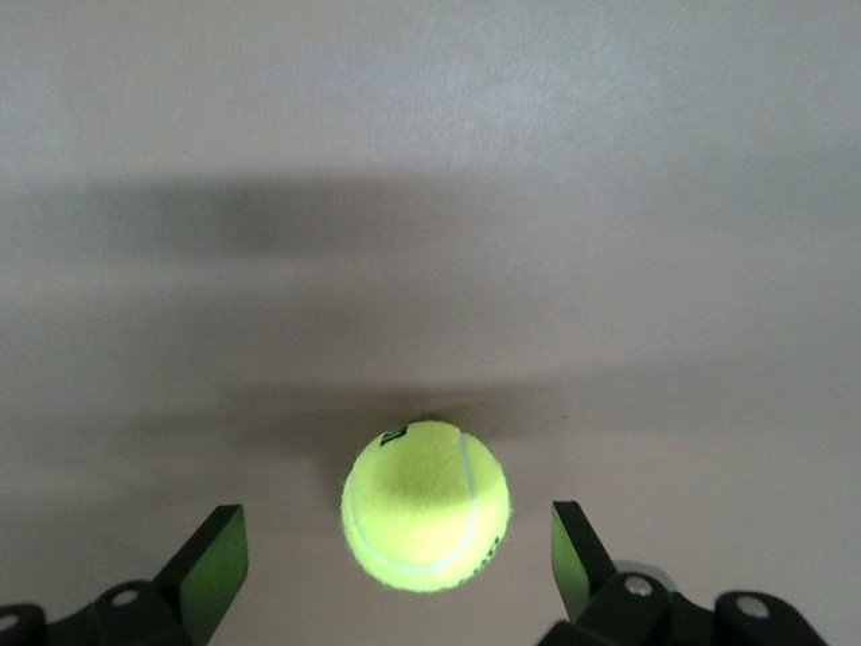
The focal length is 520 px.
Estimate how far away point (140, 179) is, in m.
0.197
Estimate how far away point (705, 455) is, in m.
0.244
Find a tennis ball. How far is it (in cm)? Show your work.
Position in the image: (424, 504)
Edge pixels: (381, 581), (467, 434)
Size in pixels = √((467 − 381)² + (581 − 434)²) = 170 px
Actual size ≈ 6.3 cm
Distance from the camera = focal length × actual size / size in pixels = 520 × 6.3 / 170 = 19.3 cm
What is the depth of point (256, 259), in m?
0.208
